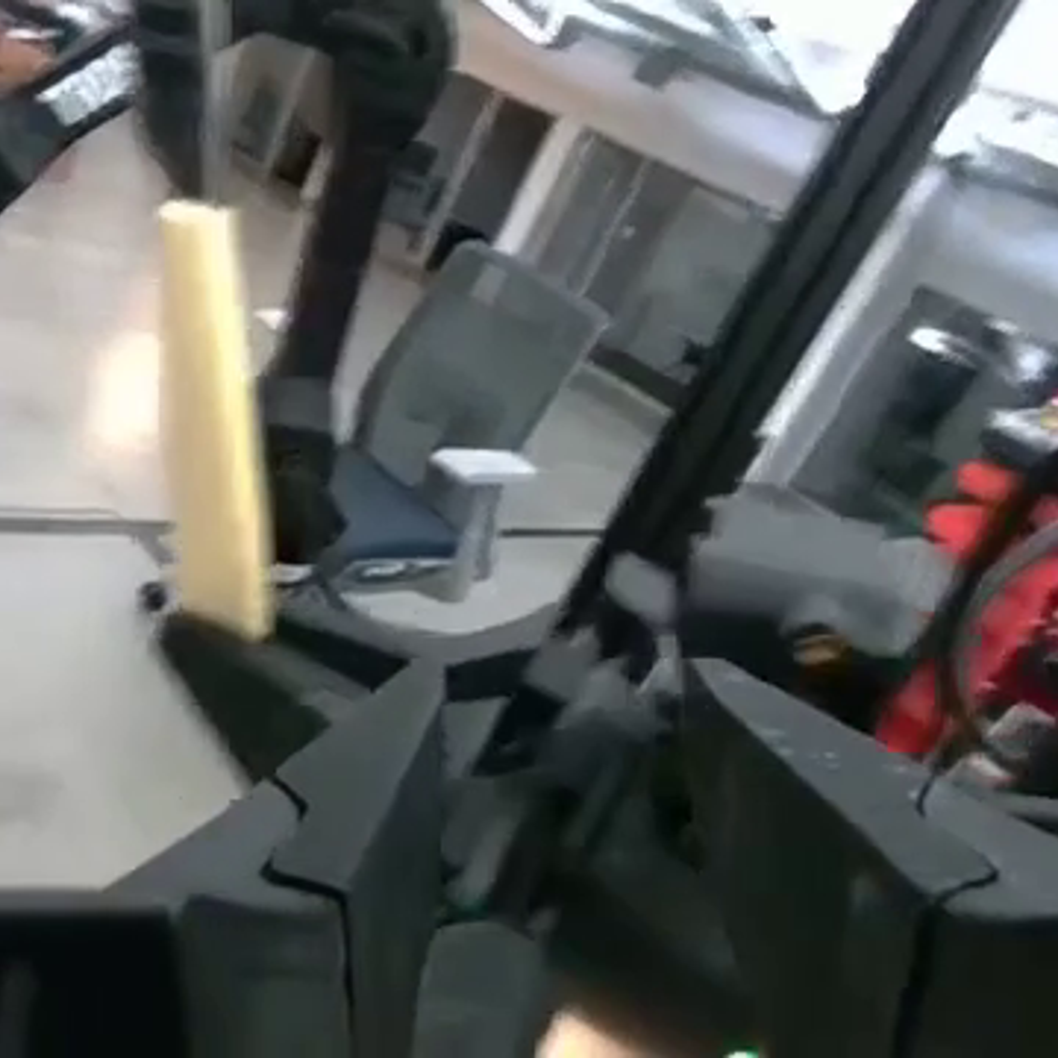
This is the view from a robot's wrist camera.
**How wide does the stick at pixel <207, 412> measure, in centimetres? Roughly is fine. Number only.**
2

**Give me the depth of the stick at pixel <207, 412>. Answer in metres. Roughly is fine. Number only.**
0.18

